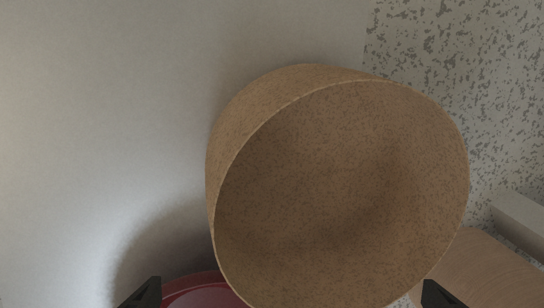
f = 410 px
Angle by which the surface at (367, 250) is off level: 86 deg
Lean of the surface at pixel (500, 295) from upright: 1 deg
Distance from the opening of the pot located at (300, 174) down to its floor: 9 cm
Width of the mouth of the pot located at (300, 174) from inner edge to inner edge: 17 cm
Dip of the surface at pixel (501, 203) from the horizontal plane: 90 deg
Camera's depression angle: 64 deg
